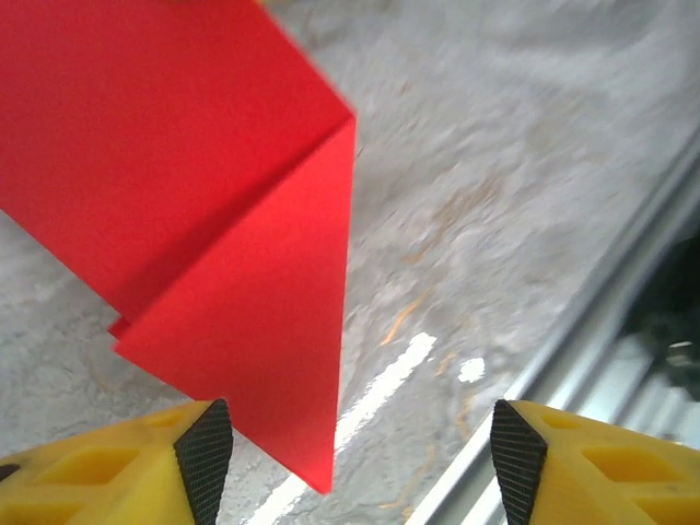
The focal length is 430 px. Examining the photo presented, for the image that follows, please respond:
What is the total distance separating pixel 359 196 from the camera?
0.204 metres

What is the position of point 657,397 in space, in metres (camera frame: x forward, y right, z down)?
(0.249, 0.178, 0.079)

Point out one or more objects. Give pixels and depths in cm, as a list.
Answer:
- rail (613, 317): 24.8 cm

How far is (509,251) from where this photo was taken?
23.0 cm

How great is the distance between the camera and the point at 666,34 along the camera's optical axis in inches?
12.30

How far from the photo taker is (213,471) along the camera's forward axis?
84 millimetres

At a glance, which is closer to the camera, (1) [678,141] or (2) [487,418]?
(2) [487,418]

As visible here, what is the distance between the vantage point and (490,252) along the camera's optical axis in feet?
0.739

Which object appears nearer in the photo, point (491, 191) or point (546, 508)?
point (546, 508)

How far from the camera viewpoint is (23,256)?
0.502 ft

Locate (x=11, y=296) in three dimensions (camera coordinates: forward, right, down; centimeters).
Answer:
(15.0, -12.2, 1.2)

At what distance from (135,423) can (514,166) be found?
225mm

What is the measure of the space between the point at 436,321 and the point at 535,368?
63 mm

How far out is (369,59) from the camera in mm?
218

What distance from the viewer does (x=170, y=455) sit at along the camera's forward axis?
6.6cm

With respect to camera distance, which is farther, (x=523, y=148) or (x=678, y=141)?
(x=678, y=141)

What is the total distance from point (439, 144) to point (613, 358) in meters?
0.156

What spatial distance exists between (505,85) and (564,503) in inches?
9.41
